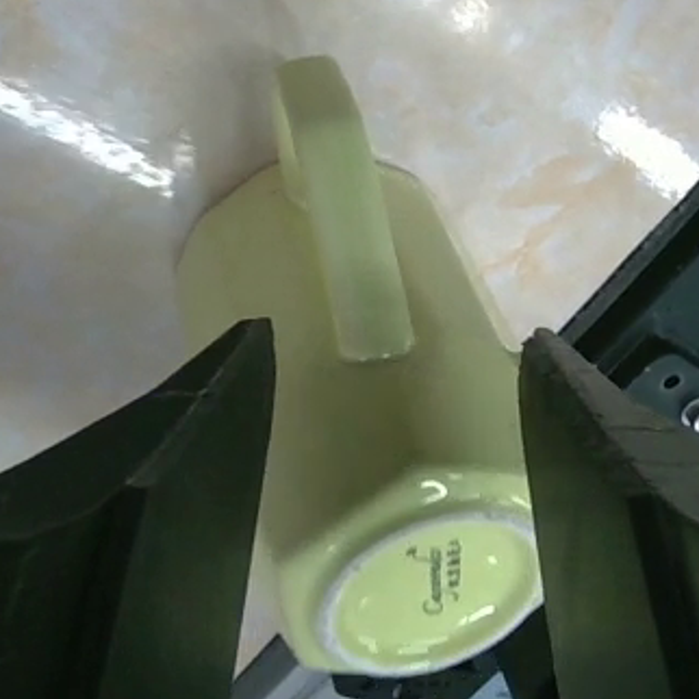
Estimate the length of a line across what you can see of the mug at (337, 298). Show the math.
Physical span ≈ 12.8 cm
Opposite edges: (276, 86), (444, 666)
Span in pixels = sqrt((444 - 276)^2 + (666 - 86)^2) = 604 px
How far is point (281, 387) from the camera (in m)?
0.167
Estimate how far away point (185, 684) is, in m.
0.092
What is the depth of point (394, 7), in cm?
21.6
